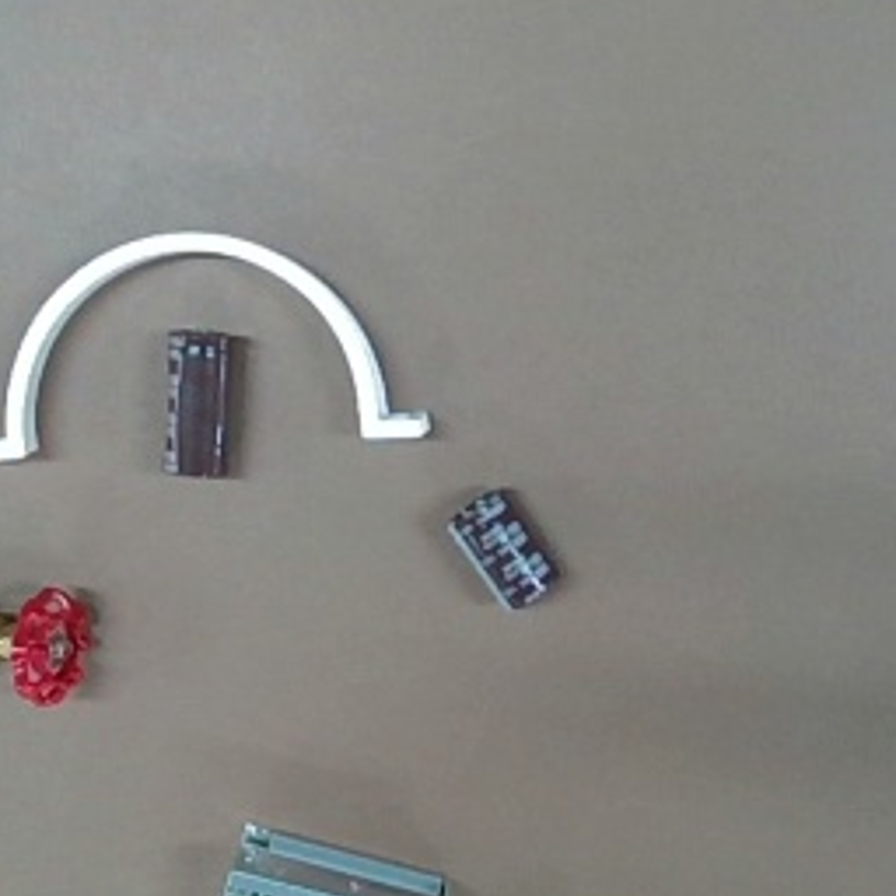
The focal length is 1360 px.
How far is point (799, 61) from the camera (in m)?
0.56
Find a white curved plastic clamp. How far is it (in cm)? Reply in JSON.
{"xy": [379, 425], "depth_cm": 57.4}
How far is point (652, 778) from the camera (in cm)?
61.9
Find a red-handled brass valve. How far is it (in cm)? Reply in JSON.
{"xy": [43, 642], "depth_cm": 58.7}
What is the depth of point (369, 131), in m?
0.58
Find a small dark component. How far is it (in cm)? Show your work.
Location: (495, 537)
Edge pixels: (472, 500), (538, 599)
Size in the image = √((538 − 472)² + (599 − 500)²) = 119 px
True size ≈ 5.1 cm
Distance from the camera = focal length × true size ÷ size in the image = 1360 × 5.1 ÷ 119 = 58.3 cm
